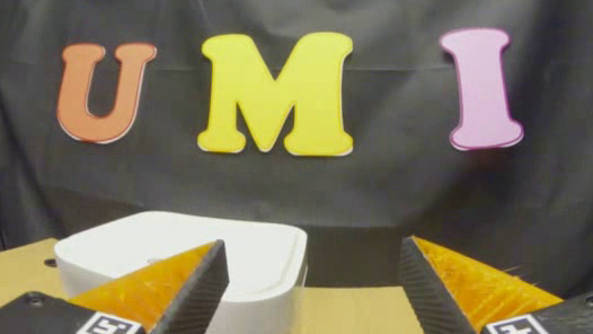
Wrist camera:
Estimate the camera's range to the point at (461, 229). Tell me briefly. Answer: Somewhere near 0.733 m.
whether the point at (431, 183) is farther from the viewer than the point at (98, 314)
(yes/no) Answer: Yes.
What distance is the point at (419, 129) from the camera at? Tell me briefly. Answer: Approximately 0.720 m.
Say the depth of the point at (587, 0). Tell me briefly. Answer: Its depth is about 0.571 m.
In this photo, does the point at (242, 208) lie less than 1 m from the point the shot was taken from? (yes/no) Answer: Yes.
